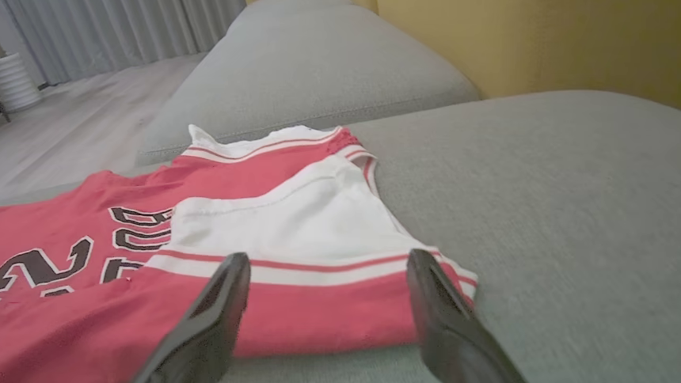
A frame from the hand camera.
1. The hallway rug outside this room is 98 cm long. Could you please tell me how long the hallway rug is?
The hallway rug is 98 cm long.
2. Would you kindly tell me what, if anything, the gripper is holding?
Nothing that can be seen.
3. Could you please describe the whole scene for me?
A red and white garment with dark lettering lies partly folded on a grey-green upholstered seat, with two dark gripper fingers in front of it. Behind it are a grey-green cushion and a mustard-yellow upholstered surface. At the upper left, there is a light wood-look floor, a grey curtain and a white ribbed object.
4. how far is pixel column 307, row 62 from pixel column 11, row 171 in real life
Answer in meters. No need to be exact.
roughly 1.7 metres
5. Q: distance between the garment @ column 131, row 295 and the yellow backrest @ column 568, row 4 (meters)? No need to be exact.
roughly 0.6 metres
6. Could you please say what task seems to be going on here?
The gripper seems to be handling or folding a piece of clothing.
